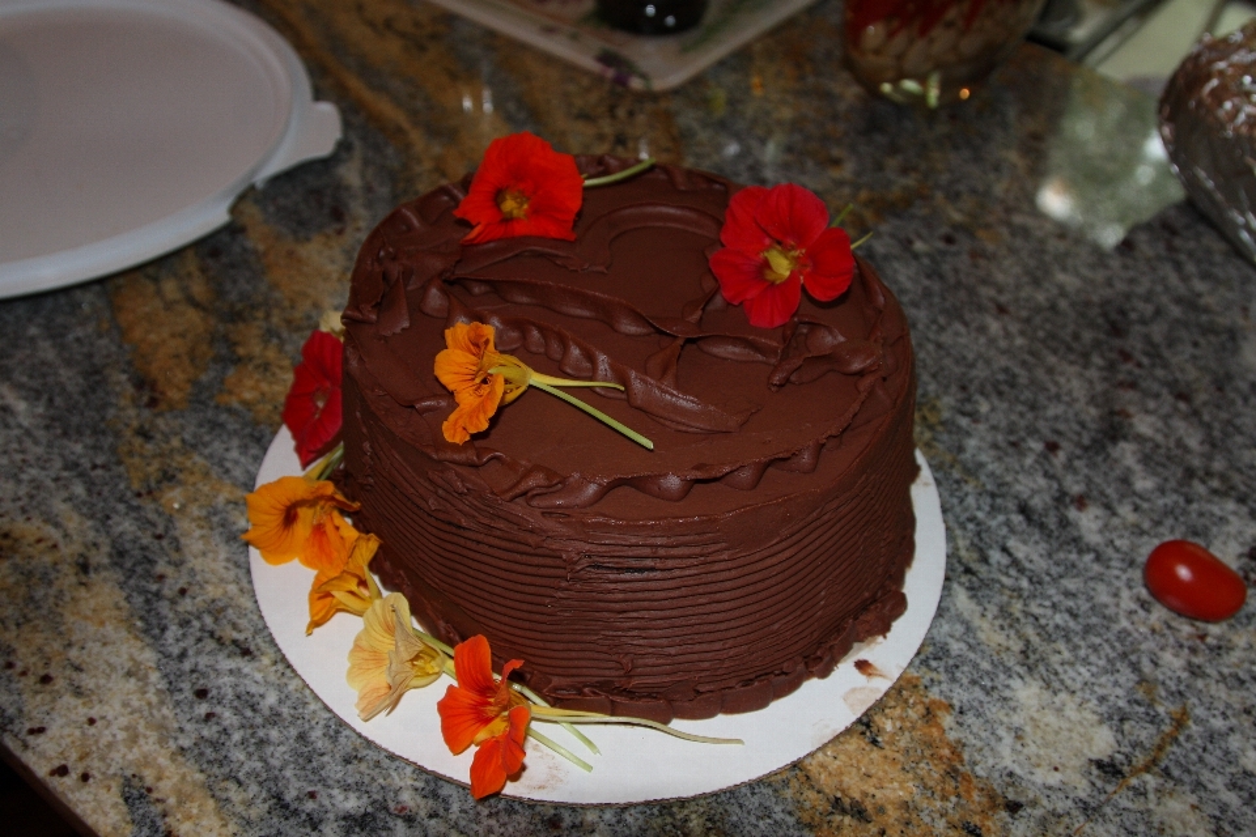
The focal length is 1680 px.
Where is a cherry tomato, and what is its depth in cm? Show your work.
Position in the image: (1193, 581)
Edges: (1148, 559), (1242, 606)
Apparent size = sqrt((1242 - 1148)^2 + (606 - 559)^2) = 105 px
Physical size ≈ 4.3 cm
Distance = focal length * physical size / apparent size = 1680 * 4.3 / 105 = 68.8 cm
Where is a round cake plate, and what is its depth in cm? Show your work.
Position in the image: (620, 747)
Edges: (296, 668), (887, 689)
Apparent size = sqrt((887 - 296)^2 + (689 - 668)^2) = 591 px
Physical size ≈ 21.3 cm
Distance = focal length * physical size / apparent size = 1680 * 21.3 / 591 = 60.5 cm
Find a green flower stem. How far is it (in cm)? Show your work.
Position in the image: (627, 721)
Edges: (533, 710), (745, 742)
Apparent size = sqrt((745 - 533)^2 + (742 - 710)^2) = 214 px
Physical size ≈ 7.5 cm
Distance = focal length * physical size / apparent size = 1680 * 7.5 / 214 = 58.9 cm
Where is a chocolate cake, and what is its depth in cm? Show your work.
Position in the image: (606, 506)
Edges: (351, 306), (904, 597)
Apparent size = sqrt((904 - 351)^2 + (597 - 306)^2) = 625 px
Physical size ≈ 21.7 cm
Distance = focal length * physical size / apparent size = 1680 * 21.7 / 625 = 58.3 cm
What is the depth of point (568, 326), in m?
0.60
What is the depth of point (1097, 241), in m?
0.88
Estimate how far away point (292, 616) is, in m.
0.63
